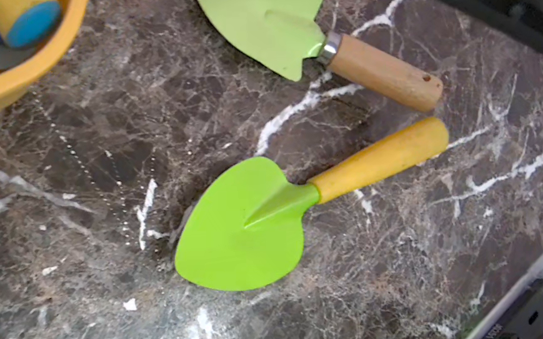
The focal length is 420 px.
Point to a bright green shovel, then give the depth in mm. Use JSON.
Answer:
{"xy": [240, 228], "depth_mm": 249}

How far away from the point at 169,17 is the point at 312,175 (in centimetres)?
13.2

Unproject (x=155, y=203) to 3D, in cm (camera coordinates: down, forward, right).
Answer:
(1.8, 23.0, -6.5)

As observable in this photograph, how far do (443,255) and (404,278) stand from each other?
0.050 meters

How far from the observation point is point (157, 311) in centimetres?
22.0

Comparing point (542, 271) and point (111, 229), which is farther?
point (542, 271)

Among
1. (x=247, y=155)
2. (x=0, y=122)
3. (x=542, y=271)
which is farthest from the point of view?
(x=542, y=271)

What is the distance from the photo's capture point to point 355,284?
311mm

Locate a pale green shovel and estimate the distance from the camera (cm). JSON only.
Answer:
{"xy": [262, 0], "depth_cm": 29.0}

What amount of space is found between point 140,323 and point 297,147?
5.94 inches

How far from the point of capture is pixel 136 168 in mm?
227

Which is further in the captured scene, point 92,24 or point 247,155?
point 247,155

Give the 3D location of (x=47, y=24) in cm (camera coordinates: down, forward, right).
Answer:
(-5.2, 15.6, -8.6)

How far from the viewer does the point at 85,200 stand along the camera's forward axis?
20.6 centimetres

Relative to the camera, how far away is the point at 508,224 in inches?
16.96

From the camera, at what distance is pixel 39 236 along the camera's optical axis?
188 mm

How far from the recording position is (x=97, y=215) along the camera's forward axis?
8.22 inches

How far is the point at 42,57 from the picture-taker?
14.5cm

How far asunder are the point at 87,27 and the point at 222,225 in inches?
4.92
